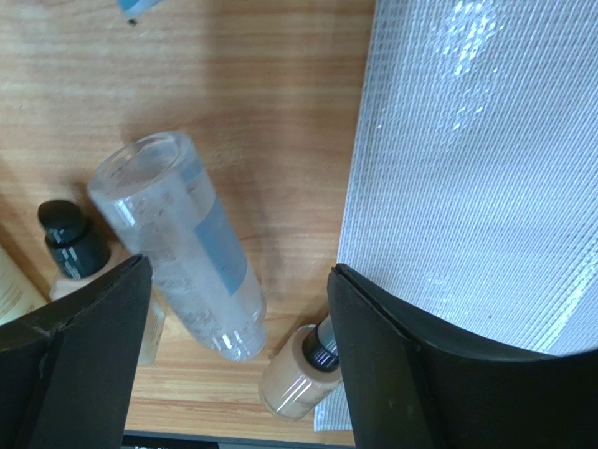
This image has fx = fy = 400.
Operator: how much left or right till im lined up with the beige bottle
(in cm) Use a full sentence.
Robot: The left/right displacement of the beige bottle relative to the tool tip is 3.0 cm to the right.
